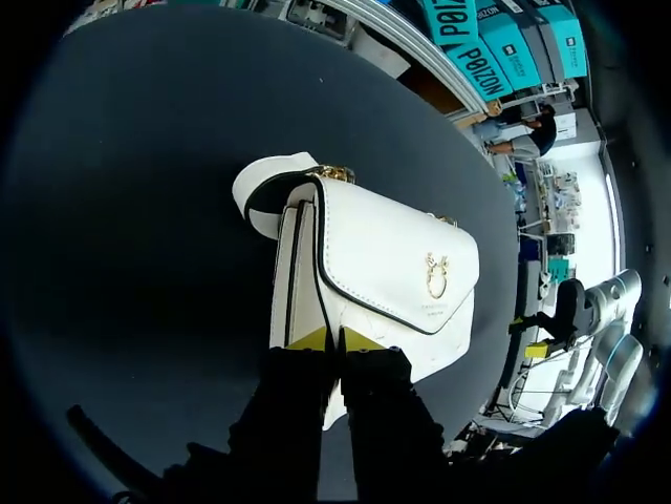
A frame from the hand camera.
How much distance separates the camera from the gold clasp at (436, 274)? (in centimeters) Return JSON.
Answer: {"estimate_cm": 14.2}
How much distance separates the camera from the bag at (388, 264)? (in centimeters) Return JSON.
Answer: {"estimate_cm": 11.8}
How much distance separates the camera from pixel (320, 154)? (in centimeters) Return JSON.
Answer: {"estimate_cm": 16.8}
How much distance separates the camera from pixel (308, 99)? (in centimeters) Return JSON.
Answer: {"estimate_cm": 16.3}
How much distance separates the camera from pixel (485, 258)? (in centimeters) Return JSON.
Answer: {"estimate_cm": 35.5}
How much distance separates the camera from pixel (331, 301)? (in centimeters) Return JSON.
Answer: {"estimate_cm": 10.1}
